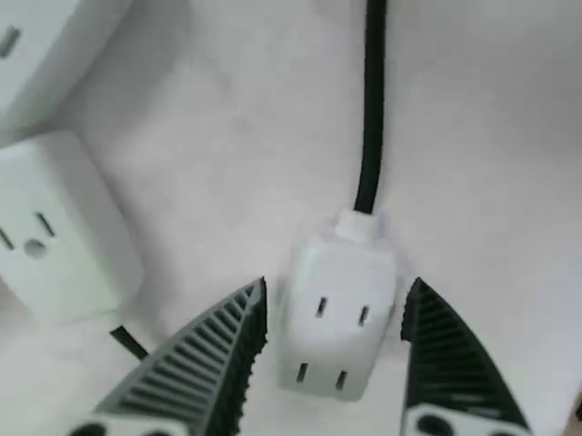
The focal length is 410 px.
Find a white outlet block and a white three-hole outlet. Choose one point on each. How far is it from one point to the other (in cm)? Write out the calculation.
White outlet block: pixel (336, 322), depth ≈ 12.4 cm
White three-hole outlet: pixel (45, 240), depth ≈ 11.6 cm
Offset across the image ≈ 8.6 cm
Depth offset = 12.4 - 11.6 = 0.8 cm
Straight-line distance = √(offset across the image² + depth offset²) = √(8.6² + 0.8²) = 8.6 cm
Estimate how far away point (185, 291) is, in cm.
14.1
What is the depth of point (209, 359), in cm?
9.3
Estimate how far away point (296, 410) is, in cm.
16.4
